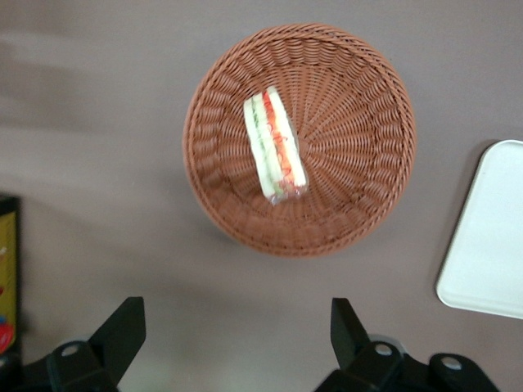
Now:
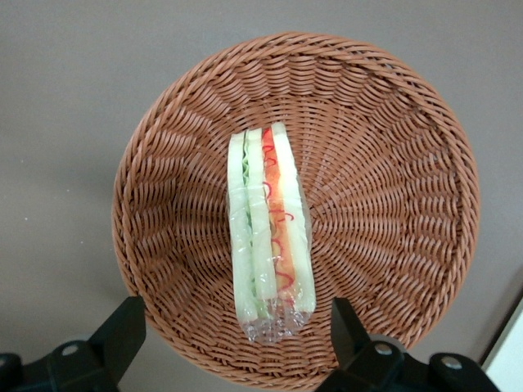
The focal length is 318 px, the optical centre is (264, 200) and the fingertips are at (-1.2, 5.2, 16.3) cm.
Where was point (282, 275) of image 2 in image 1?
[285, 169]
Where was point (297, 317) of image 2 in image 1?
[297, 189]
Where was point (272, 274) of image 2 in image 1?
[279, 169]
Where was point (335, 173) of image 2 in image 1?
[316, 110]
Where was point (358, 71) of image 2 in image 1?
[312, 41]
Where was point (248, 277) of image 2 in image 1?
[266, 173]
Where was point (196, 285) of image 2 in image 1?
[243, 203]
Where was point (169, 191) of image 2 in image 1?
[214, 146]
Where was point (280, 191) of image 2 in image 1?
[277, 126]
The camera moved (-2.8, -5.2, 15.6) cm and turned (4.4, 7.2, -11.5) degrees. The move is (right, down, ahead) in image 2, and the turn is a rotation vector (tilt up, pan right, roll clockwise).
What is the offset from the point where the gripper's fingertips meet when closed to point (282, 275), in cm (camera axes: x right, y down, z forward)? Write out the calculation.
Same point in image 1: (285, 169)
Lens distortion: small
Without the rotation = (285, 169) rotated by (-4.4, -7.2, 11.5) degrees = (249, 194)
Shift in y = 194 − 275 = -81 px
Pixels from centre = 194 − 200 = -6 px
Depth = (focal length × move down − pixels from centre × move ahead) ÷ shift = (318 × (-5.2) − (-6) × 15.6) ÷ (-81) = (-1653.6 − (-93.6)) ÷ (-81) = -1560 ÷ (-81) = 19.3 cm
Right of the camera = (x − centre x) × depth ÷ focal length = (282 − 264) × 19.3 ÷ 318 = 1.1 cm
Down from the camera = (y − centre y) × depth ÷ focal length = (275 − 200) × 19.3 ÷ 318 = 4.6 cm
From the fingertips = (right, down, depth) − fingertips = (1.1, 4.6, 19.3) − (-1.2, 5.2, 16.3) = (2.3, -0.6, 3.0) cm
Between the fingers? no
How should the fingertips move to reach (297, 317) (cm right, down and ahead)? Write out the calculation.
Same point in image 1: (297, 189)
Lens distortion: small
Without the rotation = (297, 189) rotated by (-4.4, -7.2, 11.5) degrees = (256, 216)
Shift in y = 216 − 317 = -101 px
Pixels from centre = 216 − 200 = 16 px
Depth = (focal length × move down − pixels from centre × move ahead) ÷ shift = (318 × (-5.2) − 16 × 15.6) ÷ (-101) = (-1653.6 − 249.6) ÷ (-101) = -1903.2 ÷ (-101) = 18.8 cm
Right of the camera = (x − centre x) × depth ÷ focal length = (297 − 264) × 18.8 ÷ 318 = 2.0 cm
Down from the camera = (y − centre y) × depth ÷ focal length = (317 − 200) × 18.8 ÷ 318 = 6.9 cm
From the fingertips = (right, down, depth) − fingertips = (2.0, 6.9, 18.8) − (-1.2, 5.2, 16.3) = (3.2, 1.7, 2.5) cm
Between the fingers? no
